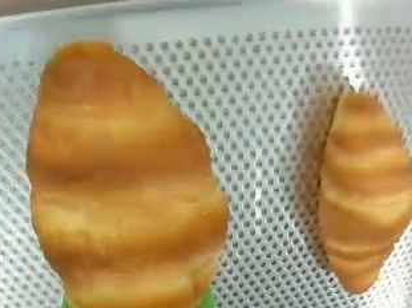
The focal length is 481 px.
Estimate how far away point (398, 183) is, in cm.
26.0
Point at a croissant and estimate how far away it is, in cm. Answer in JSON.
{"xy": [129, 215], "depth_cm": 10.3}
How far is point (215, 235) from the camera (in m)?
0.113
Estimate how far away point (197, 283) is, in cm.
11.2
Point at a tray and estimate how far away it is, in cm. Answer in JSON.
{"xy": [269, 84], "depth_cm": 27.5}
